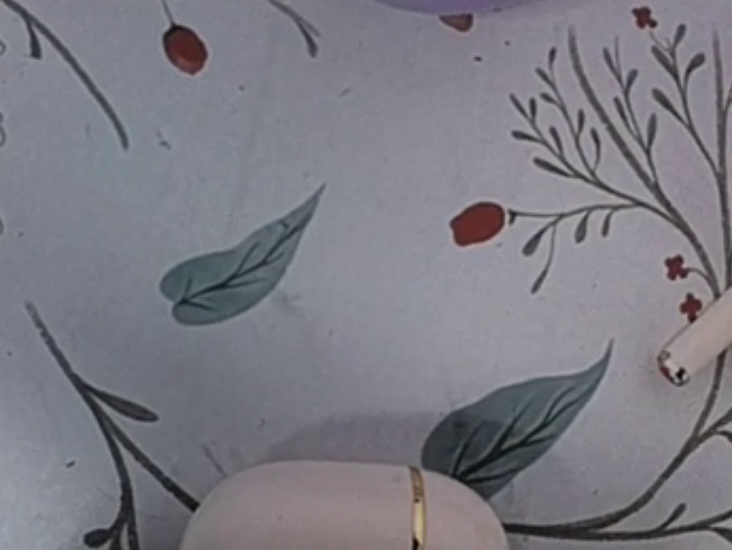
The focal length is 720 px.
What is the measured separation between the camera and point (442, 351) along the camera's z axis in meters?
0.10

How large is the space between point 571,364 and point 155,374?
0.198 feet

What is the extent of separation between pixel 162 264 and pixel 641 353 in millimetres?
72

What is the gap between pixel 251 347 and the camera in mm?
100

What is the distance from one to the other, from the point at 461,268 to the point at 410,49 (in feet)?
0.11

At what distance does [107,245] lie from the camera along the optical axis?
0.325 feet

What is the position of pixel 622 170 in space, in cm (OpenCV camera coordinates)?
(3.9, -1.5, 10.4)

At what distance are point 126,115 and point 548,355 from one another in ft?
0.23

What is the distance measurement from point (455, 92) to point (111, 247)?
55 mm

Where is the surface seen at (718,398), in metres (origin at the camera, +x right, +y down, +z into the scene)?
(0.056, 0.019, 0.105)

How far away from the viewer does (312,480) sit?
86 millimetres

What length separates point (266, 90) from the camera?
10.1 centimetres

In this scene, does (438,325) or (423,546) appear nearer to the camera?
(423,546)

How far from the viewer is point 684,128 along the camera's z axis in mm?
105

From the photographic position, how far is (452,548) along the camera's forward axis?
81mm

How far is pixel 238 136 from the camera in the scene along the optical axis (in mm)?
101

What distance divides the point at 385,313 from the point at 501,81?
0.04 m

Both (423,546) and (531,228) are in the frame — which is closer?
(423,546)

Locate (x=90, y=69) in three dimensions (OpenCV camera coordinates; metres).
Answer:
(-0.041, -0.031, 0.099)

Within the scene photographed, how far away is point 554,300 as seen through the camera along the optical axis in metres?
0.10

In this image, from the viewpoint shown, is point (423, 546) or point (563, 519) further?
point (563, 519)
